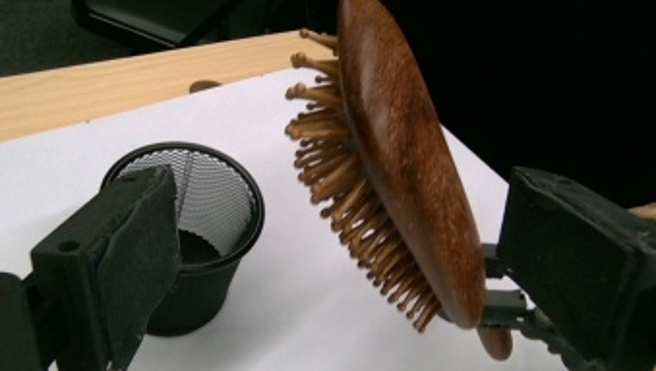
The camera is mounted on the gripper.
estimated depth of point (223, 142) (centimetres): 41
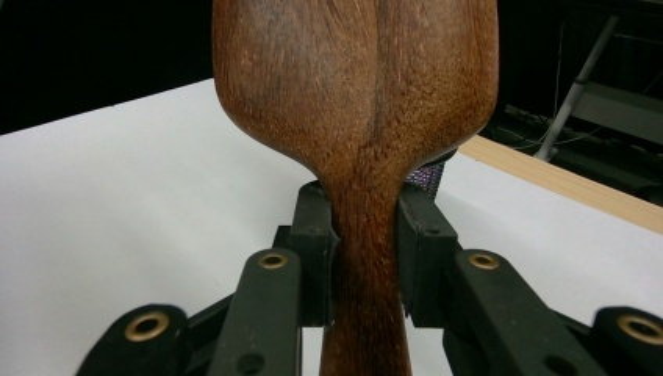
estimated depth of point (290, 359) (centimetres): 5
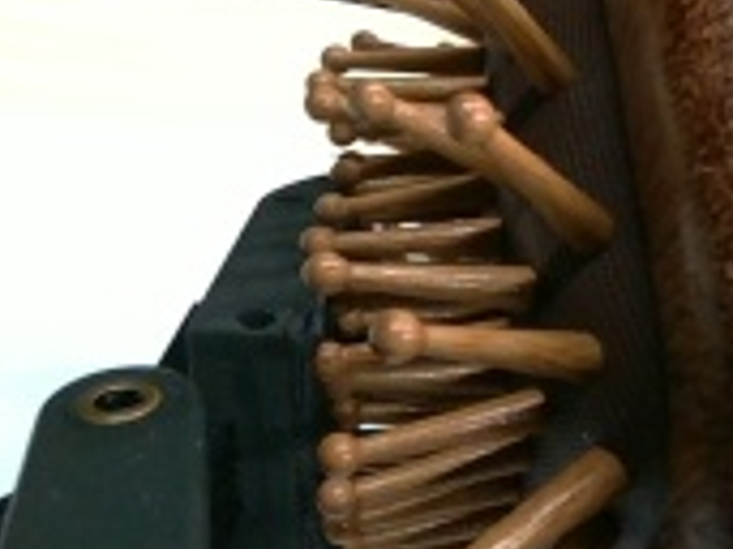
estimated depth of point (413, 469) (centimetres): 8
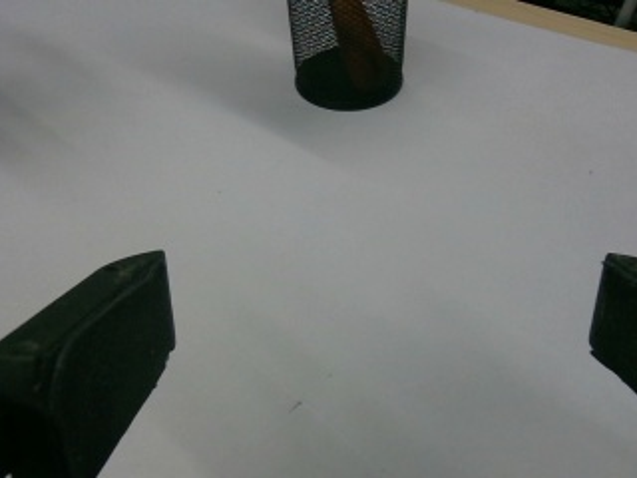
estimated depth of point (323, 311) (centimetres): 21
